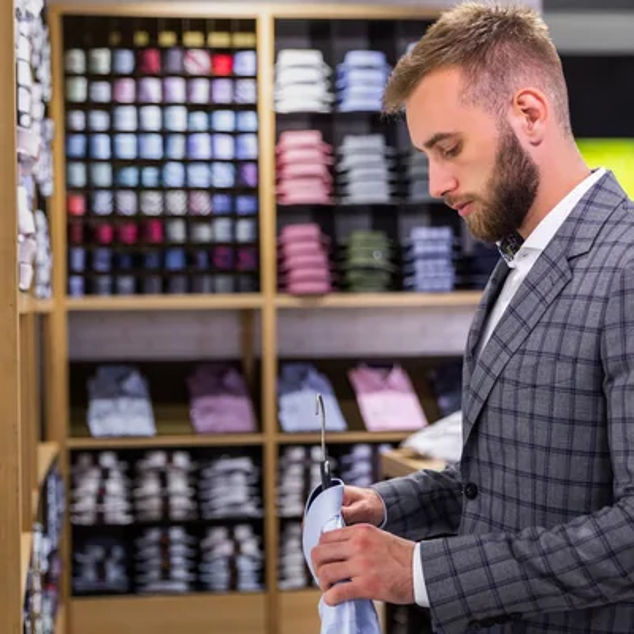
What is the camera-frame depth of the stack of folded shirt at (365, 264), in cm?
544.1
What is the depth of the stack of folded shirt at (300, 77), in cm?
541.0
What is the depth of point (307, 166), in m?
5.406
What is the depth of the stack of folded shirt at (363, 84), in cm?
543.4
